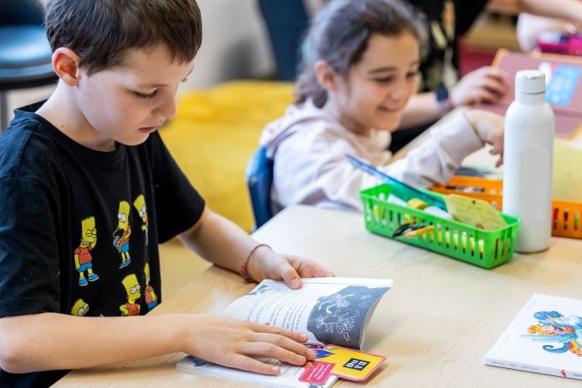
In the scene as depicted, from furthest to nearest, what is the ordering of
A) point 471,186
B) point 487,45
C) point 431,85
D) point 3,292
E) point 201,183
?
point 487,45
point 201,183
point 431,85
point 471,186
point 3,292

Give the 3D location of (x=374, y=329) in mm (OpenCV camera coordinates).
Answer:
(101, 164, 1231)

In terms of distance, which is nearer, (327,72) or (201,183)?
(327,72)

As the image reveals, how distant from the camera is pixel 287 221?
1581mm

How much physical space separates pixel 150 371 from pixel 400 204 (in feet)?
1.69

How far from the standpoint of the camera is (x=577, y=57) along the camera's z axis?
7.94ft

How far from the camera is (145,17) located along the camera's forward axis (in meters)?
1.15

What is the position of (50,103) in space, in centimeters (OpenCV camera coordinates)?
(-30, -11, 127)

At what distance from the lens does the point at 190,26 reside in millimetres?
1192

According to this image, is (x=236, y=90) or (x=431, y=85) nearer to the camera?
(x=431, y=85)

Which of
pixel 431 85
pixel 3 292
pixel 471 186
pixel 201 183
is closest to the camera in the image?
pixel 3 292

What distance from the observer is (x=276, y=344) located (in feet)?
3.76

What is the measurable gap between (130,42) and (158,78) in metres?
0.06

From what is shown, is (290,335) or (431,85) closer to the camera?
(290,335)

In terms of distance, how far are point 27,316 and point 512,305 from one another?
589mm

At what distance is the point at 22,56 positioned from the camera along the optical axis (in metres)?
2.44

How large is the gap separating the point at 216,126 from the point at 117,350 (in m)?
2.59

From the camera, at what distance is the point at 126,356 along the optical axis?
44.6 inches

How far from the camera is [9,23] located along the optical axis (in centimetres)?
272

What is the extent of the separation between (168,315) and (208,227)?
0.33 m

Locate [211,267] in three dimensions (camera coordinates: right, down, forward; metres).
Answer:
(-0.11, 0.10, 1.45)

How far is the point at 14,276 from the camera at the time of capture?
3.67ft

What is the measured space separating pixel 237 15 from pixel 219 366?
10.6ft
